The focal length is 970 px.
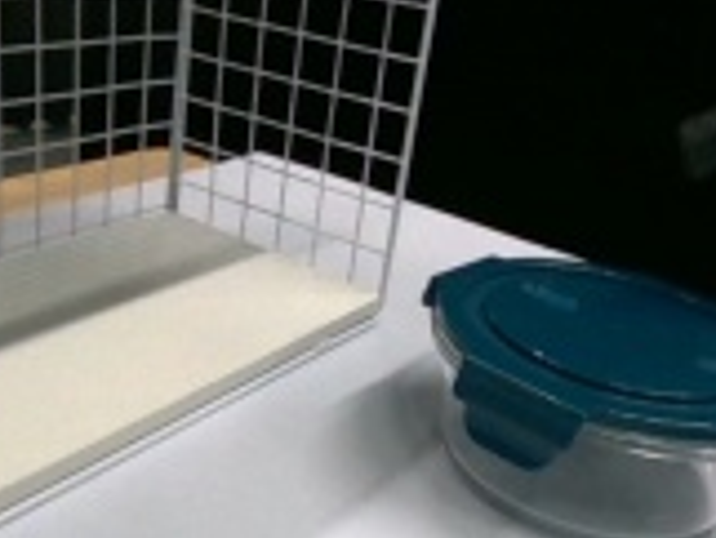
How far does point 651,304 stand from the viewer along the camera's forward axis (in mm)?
431

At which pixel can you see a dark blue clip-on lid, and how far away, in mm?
[607,353], 376 mm

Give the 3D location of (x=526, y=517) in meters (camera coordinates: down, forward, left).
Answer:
(0.098, 0.381, -0.066)

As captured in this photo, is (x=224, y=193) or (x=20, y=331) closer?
(x=20, y=331)

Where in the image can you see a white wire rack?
(300, 11)

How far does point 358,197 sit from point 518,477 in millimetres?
343

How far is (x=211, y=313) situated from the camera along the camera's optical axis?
469 mm

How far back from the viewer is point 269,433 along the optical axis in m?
0.406

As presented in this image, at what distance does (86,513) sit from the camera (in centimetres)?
33.7

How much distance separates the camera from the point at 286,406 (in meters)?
0.429

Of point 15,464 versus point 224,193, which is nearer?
point 15,464

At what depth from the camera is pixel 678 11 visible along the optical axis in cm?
107.4

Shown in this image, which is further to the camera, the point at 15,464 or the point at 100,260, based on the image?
the point at 100,260

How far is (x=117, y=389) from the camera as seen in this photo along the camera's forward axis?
39.3 cm

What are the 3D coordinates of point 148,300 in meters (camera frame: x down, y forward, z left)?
(0.016, 0.471, 0.104)

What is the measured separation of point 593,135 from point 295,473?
2.787ft

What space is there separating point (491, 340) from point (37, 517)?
0.179 m

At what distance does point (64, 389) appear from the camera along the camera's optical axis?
0.385 metres

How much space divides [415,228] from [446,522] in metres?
0.325
